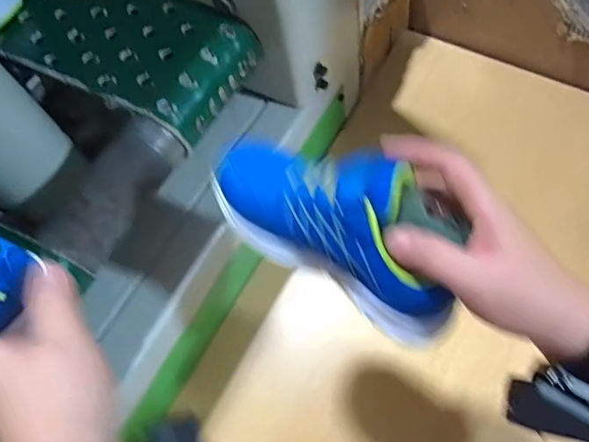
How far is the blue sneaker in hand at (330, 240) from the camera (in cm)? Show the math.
Opposite edges: (219, 162), (452, 315)
Real span ≈ 19.1 cm
Span in pixels = sqrt((452 - 219)^2 + (315 - 162)^2) = 279 px
Focal length ≈ 490 px
Depth = focal length * real span / span in pixels = 490 * 19.1 / 279 = 33.5 cm
